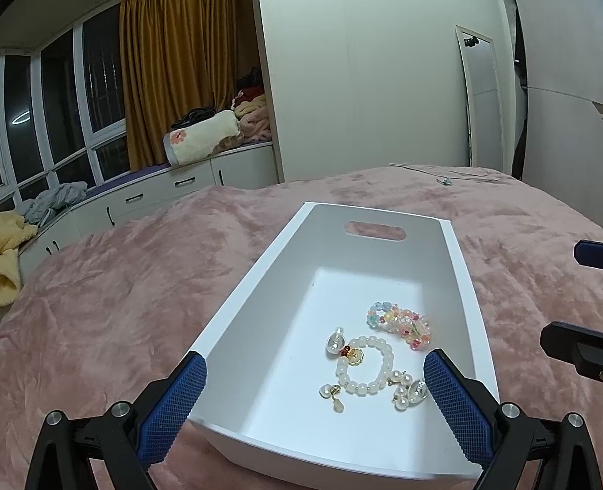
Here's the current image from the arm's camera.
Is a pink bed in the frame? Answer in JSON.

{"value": true}

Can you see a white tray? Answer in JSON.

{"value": true}

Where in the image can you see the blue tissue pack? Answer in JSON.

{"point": null}

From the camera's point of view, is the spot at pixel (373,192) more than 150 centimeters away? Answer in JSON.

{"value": false}

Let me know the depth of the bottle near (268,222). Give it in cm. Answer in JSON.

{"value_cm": null}

